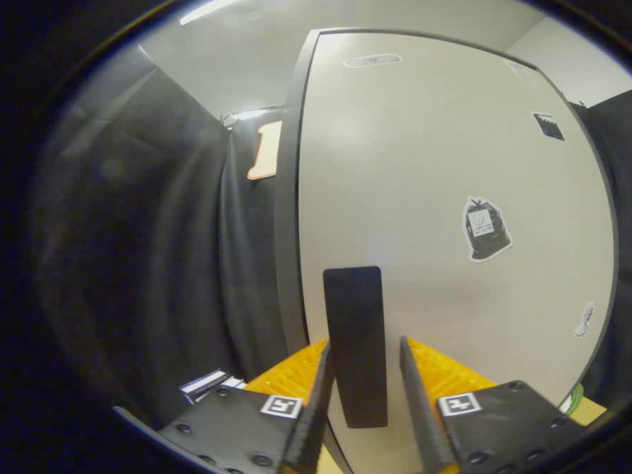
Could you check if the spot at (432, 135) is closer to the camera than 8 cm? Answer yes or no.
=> no
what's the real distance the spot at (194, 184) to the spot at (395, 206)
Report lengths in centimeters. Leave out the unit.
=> 86.2
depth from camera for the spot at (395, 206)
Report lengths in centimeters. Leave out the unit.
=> 14.5
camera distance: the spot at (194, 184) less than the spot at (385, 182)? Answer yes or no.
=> no
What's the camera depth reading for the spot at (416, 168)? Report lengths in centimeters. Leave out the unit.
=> 14.4
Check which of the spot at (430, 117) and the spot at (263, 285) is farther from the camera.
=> spot at (263, 285)
